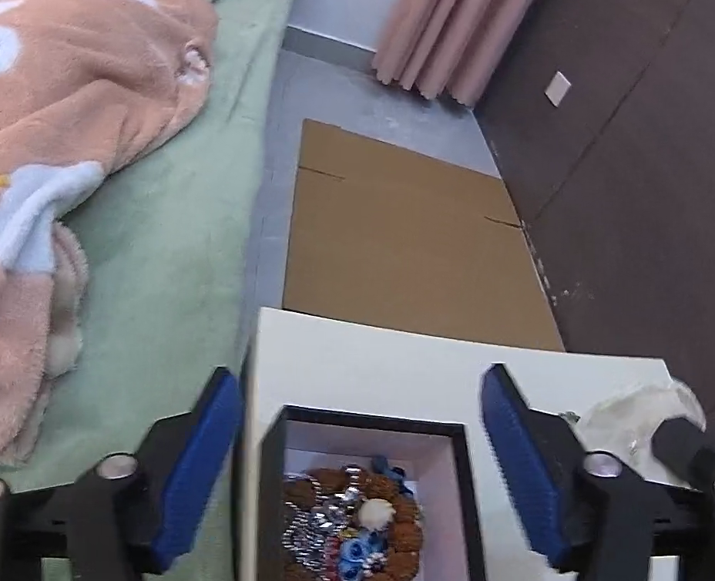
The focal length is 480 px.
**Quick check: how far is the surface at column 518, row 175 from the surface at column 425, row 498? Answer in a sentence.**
Between the surface at column 518, row 175 and the surface at column 425, row 498, the distance is 135 cm.

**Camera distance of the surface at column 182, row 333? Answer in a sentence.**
The surface at column 182, row 333 has a depth from the camera of 30 cm.

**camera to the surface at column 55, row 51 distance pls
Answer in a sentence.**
The surface at column 55, row 51 sits 30 cm from the camera.

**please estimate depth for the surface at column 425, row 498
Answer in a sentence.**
The range from the camera to the surface at column 425, row 498 is 27 cm.

